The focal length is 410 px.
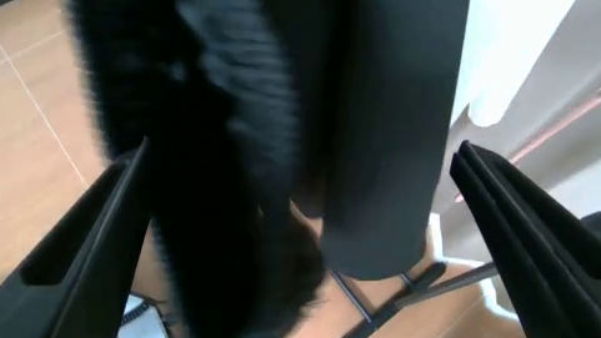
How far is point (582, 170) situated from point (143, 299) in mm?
906

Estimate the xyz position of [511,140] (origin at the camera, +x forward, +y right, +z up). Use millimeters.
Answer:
(880, 439, 60)

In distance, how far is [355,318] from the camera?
46.53 inches

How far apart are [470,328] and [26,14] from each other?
1.92 metres

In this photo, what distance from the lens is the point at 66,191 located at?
1.28 metres

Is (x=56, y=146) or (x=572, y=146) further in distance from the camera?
(x=56, y=146)

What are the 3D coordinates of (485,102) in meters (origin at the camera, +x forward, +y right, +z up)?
(0.656, 0.287, 0.103)

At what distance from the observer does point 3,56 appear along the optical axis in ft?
4.77

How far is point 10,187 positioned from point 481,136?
4.512 feet

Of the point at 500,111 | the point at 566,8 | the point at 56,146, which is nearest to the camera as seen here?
the point at 566,8

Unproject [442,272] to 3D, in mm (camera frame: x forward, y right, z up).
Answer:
(1235, 419, -307)

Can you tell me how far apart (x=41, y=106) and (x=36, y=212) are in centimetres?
40.1

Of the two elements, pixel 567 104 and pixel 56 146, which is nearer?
pixel 567 104

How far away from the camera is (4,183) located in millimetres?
1268

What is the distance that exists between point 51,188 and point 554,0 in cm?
138.2

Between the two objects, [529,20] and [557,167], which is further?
[557,167]

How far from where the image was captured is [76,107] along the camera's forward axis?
141.5 cm

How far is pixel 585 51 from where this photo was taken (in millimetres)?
653

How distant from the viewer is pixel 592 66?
67.2 cm

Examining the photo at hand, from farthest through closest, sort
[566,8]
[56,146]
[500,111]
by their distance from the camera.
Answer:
[56,146] > [500,111] > [566,8]

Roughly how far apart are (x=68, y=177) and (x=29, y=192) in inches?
4.91

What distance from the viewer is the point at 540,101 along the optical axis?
760 millimetres

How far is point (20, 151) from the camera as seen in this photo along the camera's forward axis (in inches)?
52.06
